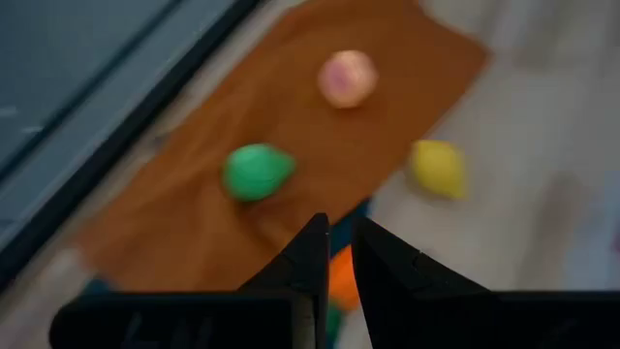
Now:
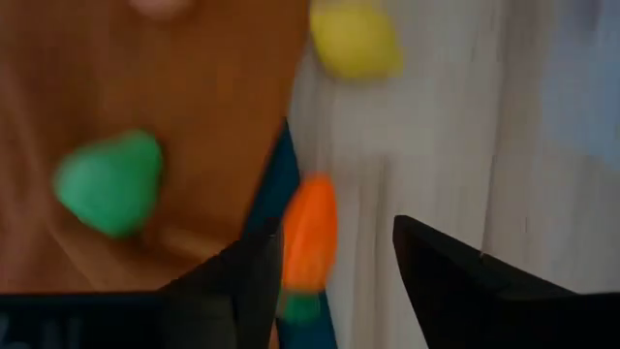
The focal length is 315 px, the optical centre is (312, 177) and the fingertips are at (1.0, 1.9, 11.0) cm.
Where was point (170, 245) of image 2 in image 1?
[263, 228]
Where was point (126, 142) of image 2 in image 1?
[280, 151]
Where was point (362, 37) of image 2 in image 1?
[446, 169]
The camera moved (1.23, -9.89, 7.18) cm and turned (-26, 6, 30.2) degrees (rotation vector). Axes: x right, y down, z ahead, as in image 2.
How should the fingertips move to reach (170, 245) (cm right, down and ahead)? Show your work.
In image 1: (263, 228)
Lens distortion: small
Without the rotation = (263, 228) rotated by (26, -6, -30.2) degrees = (224, 116)
Parallax in y = 116 − 245 = -129 px
Pixels from centre = 116 − 177 = -61 px
Depth = (focal length × move down − pixels from centre × move ahead) / parallax = (315 × (-9.89) − (-61) × 7.18) / (-129) = (-3115.35 − (-437.98)) / (-129) = -2677.37 / (-129) = 20.8 cm
Right of the camera = (x − centre x) × depth / focal length = (170 − 312) × 20.8 / 315 = -9.4 cm
Down from the camera = (y − centre y) × depth / focal length = (245 − 177) × 20.8 / 315 = 4.5 cm
From the fingertips = (right, down, depth) − fingertips = (-9.4, 4.5, 20.8) − (1.0, 1.9, 11.0) = (-10.4, 2.6, 9.8) cm
Between the fingers? no
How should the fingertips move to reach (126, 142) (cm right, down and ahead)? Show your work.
In image 1: (280, 151)
Lens distortion: small
Without the rotation = (280, 151) rotated by (26, -6, -30.2) degrees = (189, 30)
Parallax in y = 30 − 142 = -112 px
Pixels from centre = 30 − 177 = -147 px
Depth = (focal length × move down − pixels from centre × move ahead) / parallax = (315 × (-9.89) − (-147) × 7.18) / (-112) = (-3115.35 − (-1055.46)) / (-112) = -2059.89 / (-112) = 18.4 cm
Right of the camera = (x − centre x) × depth / focal length = (126 − 312) × 18.4 / 315 = -10.9 cm
Down from the camera = (y − centre y) × depth / focal length = (142 − 177) × 18.4 / 315 = -2.0 cm
From the fingertips = (right, down, depth) − fingertips = (-10.9, -2.0, 18.4) − (1.0, 1.9, 11.0) = (-11.9, -3.9, 7.4) cm
Between the fingers? no
